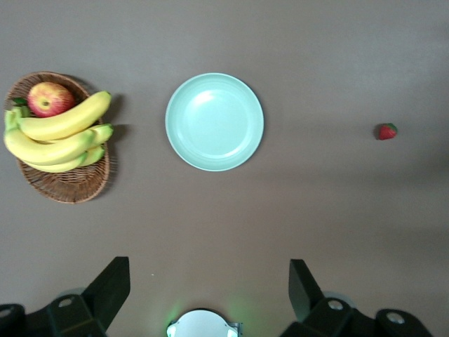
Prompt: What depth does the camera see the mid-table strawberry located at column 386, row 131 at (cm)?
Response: 54.0 cm.

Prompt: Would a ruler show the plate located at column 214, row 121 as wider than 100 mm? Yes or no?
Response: yes

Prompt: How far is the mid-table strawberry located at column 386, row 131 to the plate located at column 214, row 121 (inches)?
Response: That's roughly 13.7 in.

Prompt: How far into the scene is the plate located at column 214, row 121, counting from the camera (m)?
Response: Its depth is about 0.572 m.

